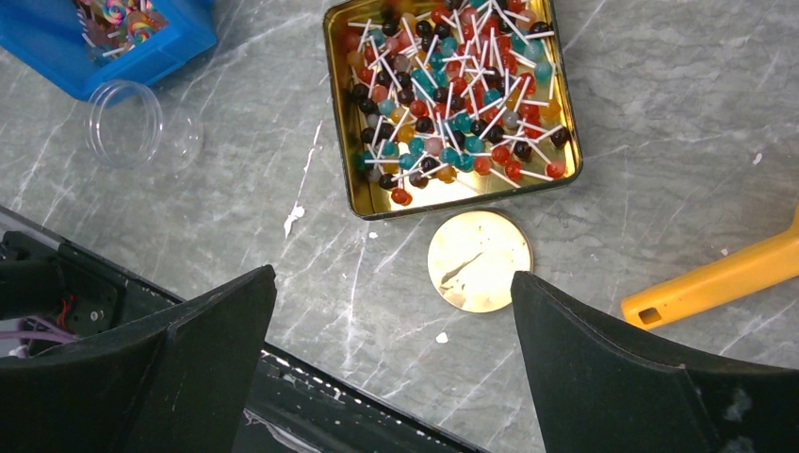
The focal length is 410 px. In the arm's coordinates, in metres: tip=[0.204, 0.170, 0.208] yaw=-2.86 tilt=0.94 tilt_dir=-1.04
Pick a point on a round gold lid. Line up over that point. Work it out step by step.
Round gold lid: at (479, 260)
Where the gripper would land: (476, 255)
Gap right in the image ≈ 0.002 m
Gap up in the image ≈ -0.005 m
Image right, in the arm's axes = (cos(yaw), sin(yaw)) = (cos(-2.86), sin(-2.86)) = (-0.961, -0.278)
Image up, in the arm's axes = (-sin(yaw), cos(yaw)) = (0.278, -0.961)
Move = gap right × image right + gap up × image up = 0.002 × (-0.961, -0.278) + (-0.005) × (0.278, -0.961) = (-0.003, 0.004) m
New position = tip + move = (0.204, 0.170) + (-0.003, 0.004) = (0.201, 0.174) m
Length of the move = √((-0.003)² + 0.004²) = 0.005 m
Already lined up (within 0.02 m)? 0.005 < 0.02, so yes
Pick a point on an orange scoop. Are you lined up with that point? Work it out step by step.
Orange scoop: at (716, 280)
Where the gripper would land: (476, 255)
Gap right in the image ≈ 0.156 m
Gap up in the image ≈ -0.014 m
Image right, in the arm's axes = (cos(yaw), sin(yaw)) = (cos(-2.86), sin(-2.86)) = (-0.961, -0.278)
Image up, in the arm's axes = (-sin(yaw), cos(yaw)) = (0.278, -0.961)
Move = gap right × image right + gap up × image up = 0.156 × (-0.961, -0.278) + (-0.014) × (0.278, -0.961) = (-0.154, -0.030) m
New position = tip + move = (0.204, 0.170) + (-0.154, -0.030) = (0.050, 0.140) m
Length of the move = √((-0.154)² + (-0.030)²) = 0.157 m
Lined up (within 0.02 m)? 0.157 ≥ 0.02, so no
